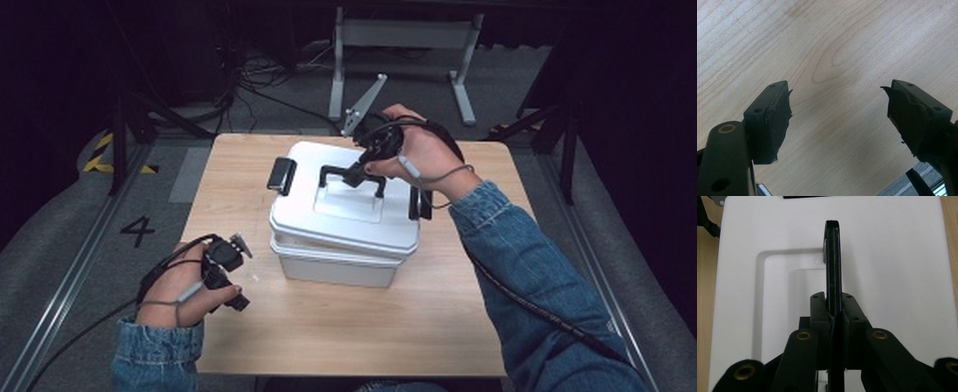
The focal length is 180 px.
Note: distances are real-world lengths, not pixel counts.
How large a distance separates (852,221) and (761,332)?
10.7 cm

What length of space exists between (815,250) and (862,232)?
0.038 m

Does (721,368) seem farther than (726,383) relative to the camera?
Yes

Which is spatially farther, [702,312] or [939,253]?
[702,312]

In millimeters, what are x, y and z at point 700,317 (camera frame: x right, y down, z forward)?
(-239, 45, 316)

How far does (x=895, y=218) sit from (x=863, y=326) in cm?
10.1

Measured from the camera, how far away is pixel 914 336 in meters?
0.116

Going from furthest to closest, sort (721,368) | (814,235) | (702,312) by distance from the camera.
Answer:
(702,312) > (814,235) > (721,368)

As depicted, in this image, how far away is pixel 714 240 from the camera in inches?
13.98

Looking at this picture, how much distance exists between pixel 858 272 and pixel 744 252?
0.281 ft

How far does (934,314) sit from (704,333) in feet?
1.174

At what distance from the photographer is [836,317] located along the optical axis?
86 millimetres

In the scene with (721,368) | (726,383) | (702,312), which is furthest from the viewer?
(702,312)

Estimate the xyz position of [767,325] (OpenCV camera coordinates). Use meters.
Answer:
(-0.043, 0.023, 0.125)

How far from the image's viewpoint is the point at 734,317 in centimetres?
11.8

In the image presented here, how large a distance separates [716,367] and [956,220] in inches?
19.95

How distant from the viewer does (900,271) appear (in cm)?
12.8

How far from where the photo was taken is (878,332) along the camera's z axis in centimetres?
7.2

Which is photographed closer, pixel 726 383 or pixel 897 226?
pixel 726 383

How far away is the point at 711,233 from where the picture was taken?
266 millimetres

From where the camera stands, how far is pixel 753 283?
0.124 m

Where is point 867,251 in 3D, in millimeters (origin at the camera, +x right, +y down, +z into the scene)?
(29, -31, 132)

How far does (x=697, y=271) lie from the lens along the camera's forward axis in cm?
33.7
